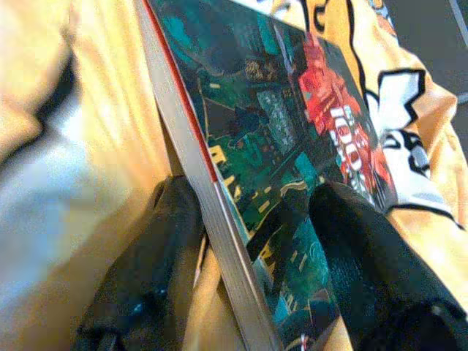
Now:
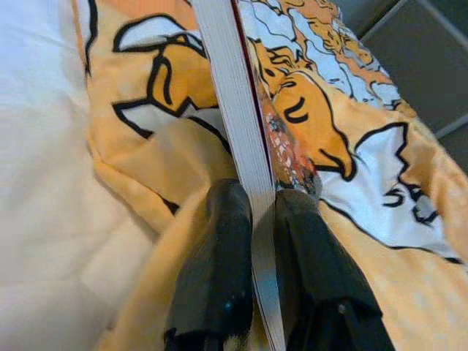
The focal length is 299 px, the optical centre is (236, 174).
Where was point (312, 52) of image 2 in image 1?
out of view
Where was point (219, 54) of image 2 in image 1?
moved
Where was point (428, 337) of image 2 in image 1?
hidden
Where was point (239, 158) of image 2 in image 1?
moved
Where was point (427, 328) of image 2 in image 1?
hidden
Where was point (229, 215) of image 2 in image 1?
on the gripper
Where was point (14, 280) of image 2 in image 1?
out of view
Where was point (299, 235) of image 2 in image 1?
on the gripper
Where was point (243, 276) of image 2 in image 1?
on the gripper
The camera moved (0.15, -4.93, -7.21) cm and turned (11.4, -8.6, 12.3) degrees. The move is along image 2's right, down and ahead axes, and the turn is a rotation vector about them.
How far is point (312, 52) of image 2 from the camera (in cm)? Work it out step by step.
In image 1: out of view, so can't triangulate
Depth ~ 50.8 cm
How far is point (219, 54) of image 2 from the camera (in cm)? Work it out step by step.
In image 1: it moved, so can't triangulate
Depth ~ 8.4 cm
